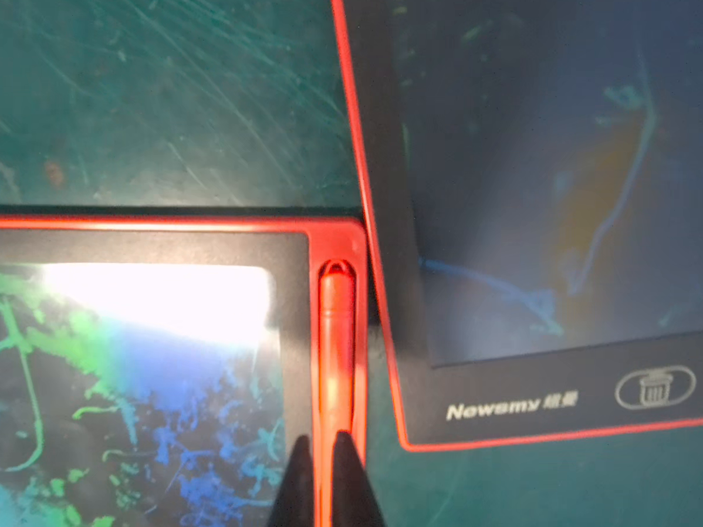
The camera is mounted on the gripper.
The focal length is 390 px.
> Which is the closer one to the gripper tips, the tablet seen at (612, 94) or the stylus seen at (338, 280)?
The stylus
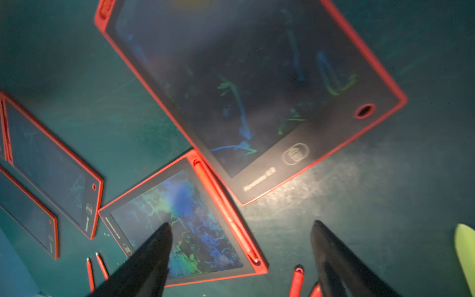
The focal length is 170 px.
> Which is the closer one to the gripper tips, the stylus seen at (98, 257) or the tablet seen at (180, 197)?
The tablet
